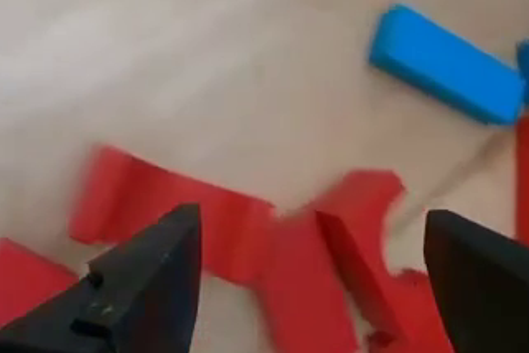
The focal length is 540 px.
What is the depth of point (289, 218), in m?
0.204
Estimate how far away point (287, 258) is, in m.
0.197
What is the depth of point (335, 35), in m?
0.225
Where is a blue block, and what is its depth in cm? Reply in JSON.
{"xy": [419, 53], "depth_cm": 22.4}
